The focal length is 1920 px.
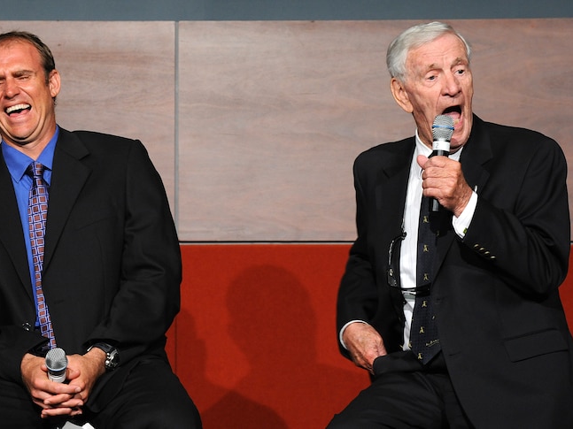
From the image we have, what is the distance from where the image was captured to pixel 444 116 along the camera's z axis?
4.02 meters

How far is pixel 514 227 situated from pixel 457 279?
0.28m

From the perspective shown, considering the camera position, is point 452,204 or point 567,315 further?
point 567,315

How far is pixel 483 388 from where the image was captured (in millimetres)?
4111

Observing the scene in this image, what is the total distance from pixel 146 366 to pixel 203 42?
2.11 meters

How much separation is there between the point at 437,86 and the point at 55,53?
2.16 m

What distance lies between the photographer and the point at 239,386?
6.08m

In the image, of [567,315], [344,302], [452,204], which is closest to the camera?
[452,204]

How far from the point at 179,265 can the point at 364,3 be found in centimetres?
239

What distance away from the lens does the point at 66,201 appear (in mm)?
4595

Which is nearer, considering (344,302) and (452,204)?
(452,204)

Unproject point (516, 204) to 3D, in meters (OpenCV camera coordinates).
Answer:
(0.51, -0.02, 4.23)

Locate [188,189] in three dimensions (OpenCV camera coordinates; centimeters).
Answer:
(-32, -8, 631)

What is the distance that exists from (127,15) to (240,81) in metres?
0.66

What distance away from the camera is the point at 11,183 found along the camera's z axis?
4687 millimetres

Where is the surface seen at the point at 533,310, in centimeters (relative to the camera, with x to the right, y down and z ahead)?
(54, 21, 419)

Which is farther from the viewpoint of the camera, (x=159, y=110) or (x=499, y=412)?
(x=159, y=110)

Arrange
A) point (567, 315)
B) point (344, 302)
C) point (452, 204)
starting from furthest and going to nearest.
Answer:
point (567, 315) → point (344, 302) → point (452, 204)

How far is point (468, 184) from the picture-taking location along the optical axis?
169 inches

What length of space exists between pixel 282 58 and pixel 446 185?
8.50 ft

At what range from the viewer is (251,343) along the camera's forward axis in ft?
20.1

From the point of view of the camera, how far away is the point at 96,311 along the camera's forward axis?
4542 mm

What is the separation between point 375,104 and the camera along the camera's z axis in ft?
20.8
